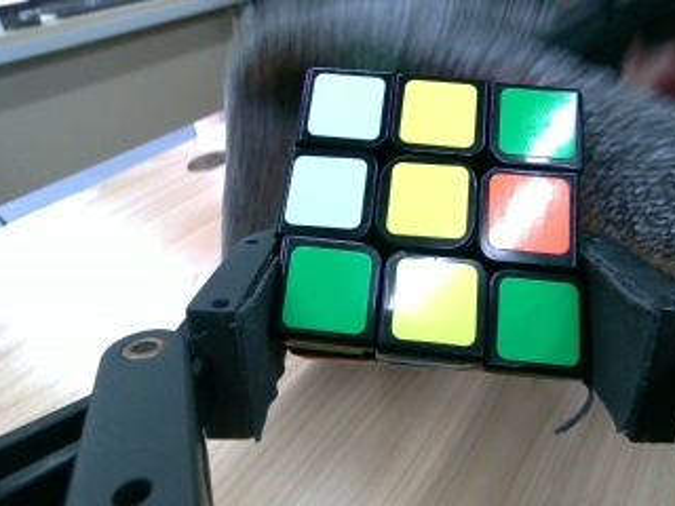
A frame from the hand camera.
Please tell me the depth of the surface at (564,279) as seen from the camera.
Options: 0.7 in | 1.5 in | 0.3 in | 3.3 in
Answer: 3.3 in
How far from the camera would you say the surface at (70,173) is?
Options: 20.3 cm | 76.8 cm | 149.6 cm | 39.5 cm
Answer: 149.6 cm
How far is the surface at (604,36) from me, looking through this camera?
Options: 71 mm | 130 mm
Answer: 130 mm
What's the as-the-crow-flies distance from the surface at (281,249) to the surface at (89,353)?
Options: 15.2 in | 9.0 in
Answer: 9.0 in
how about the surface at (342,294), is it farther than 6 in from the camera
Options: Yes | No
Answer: No
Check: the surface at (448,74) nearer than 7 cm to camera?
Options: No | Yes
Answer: No
